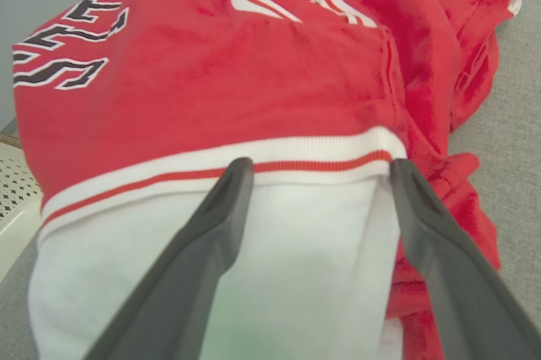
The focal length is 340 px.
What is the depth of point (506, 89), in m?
0.210
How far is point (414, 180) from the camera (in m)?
0.090
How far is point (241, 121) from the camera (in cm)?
11.7
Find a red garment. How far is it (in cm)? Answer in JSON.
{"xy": [253, 23], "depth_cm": 14.3}
